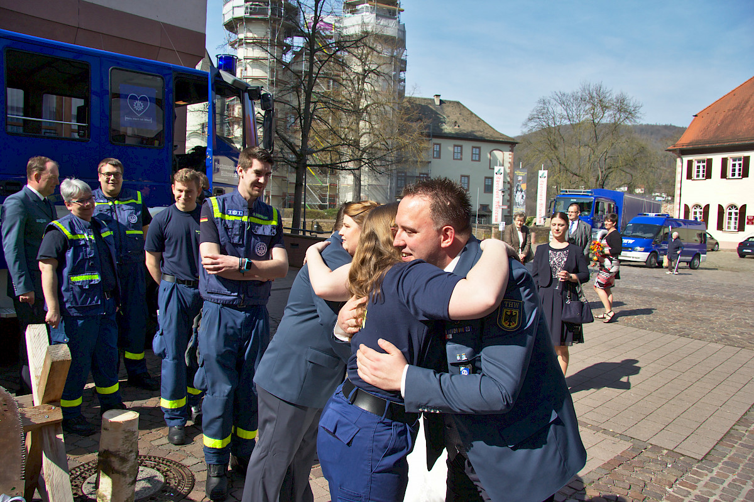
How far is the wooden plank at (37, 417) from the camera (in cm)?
229.3
